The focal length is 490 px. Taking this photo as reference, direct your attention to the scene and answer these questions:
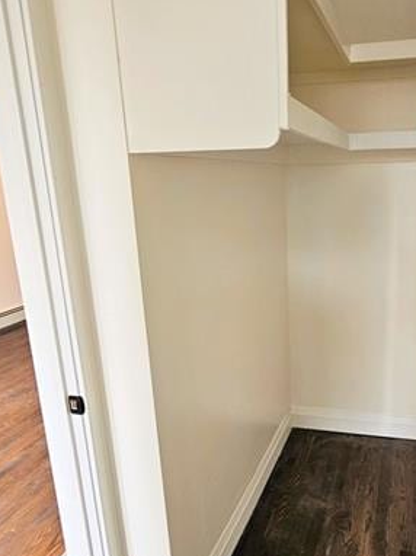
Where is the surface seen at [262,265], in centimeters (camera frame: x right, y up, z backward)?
(27, 5, -233)

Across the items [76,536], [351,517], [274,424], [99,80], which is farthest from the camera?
[274,424]

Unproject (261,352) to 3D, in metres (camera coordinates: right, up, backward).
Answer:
(0.27, -0.37, -2.35)

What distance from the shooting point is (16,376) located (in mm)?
4197

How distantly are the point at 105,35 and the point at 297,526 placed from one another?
196 cm

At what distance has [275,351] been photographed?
2.58 m

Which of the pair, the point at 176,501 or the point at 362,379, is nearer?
the point at 176,501

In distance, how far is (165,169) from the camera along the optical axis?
4.81 feet

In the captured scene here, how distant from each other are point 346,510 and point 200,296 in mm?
1272

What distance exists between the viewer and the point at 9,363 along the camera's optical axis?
14.8 feet

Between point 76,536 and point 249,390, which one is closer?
point 76,536

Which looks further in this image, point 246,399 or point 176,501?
point 246,399

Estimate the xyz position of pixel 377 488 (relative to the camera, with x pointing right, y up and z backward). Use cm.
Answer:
(83, -103, -226)

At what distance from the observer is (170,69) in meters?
1.22

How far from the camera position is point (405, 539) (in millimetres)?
1921

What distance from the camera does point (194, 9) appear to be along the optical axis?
1167 mm

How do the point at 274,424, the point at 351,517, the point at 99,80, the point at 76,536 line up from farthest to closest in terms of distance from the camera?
the point at 274,424
the point at 351,517
the point at 76,536
the point at 99,80

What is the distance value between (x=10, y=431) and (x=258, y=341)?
1858 mm

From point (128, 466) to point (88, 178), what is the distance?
0.84 meters

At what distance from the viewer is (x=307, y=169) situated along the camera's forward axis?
2.57m

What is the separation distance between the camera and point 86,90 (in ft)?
4.32

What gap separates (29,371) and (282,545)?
2.89 m

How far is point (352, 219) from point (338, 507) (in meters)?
1.43
